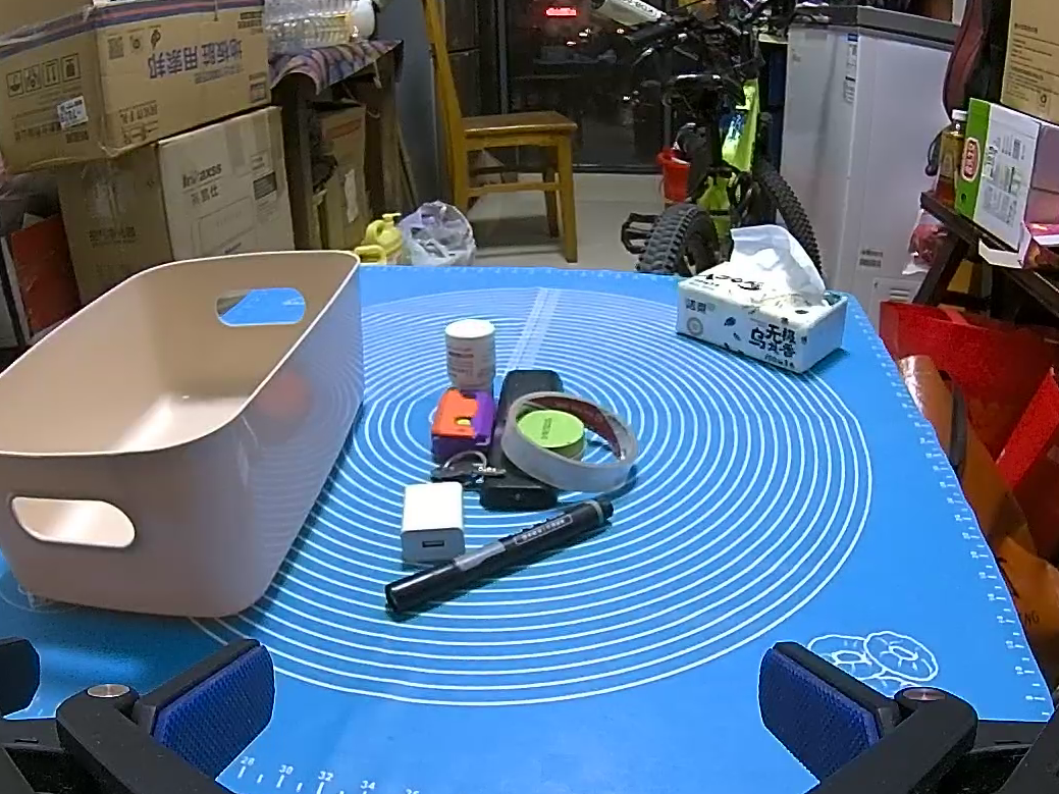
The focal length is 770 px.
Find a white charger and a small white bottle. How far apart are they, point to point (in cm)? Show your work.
White charger: at (433, 523), depth ≈ 43.3 cm
Small white bottle: at (469, 352), depth ≈ 56.5 cm
Gap in the image plane ≈ 12.0 cm
Depth gap = 56.5 - 43.3 = 13.2 cm
Total distance = √(gap in the image plane² + depth gap²) = √(12.0² + 13.2²) = 17.8 cm
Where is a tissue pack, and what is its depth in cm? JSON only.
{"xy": [762, 329], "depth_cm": 63.4}
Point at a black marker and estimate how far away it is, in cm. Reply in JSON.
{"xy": [499, 556], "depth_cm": 42.4}
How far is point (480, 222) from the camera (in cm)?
269.4
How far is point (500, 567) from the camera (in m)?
0.428
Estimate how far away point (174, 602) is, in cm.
37.9
